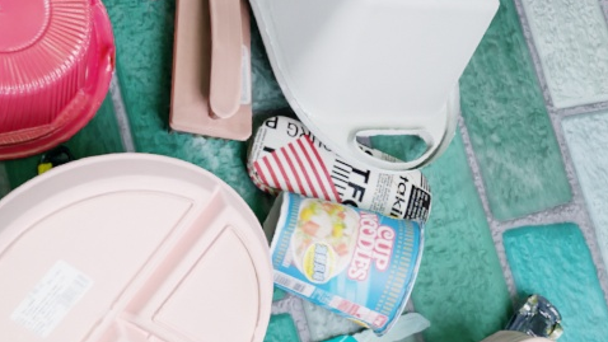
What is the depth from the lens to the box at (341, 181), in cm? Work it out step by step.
Edges: (247, 150), (429, 186)
True size across the view ≈ 14.9 cm
Size in pixels = √((429 - 247)² + (186 - 150)²) = 186 px
Focal length ≈ 1170 px
Depth = focal length · true size / size in pixels = 1170 · 14.9 / 186 = 93.7 cm
